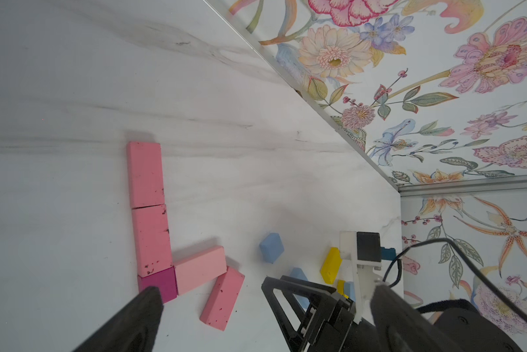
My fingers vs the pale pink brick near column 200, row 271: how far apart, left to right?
0.075 metres to the left

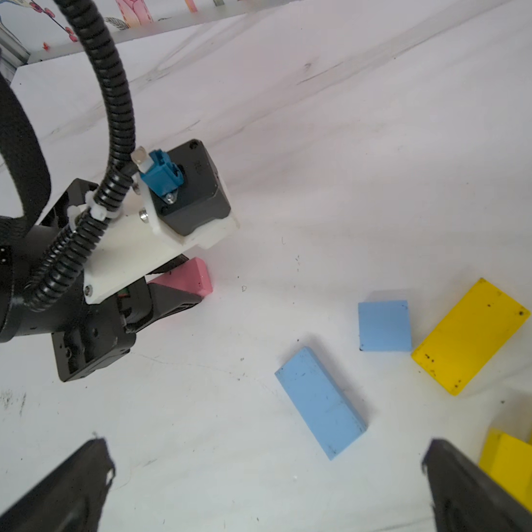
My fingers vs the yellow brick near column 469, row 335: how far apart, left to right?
0.117 metres to the right

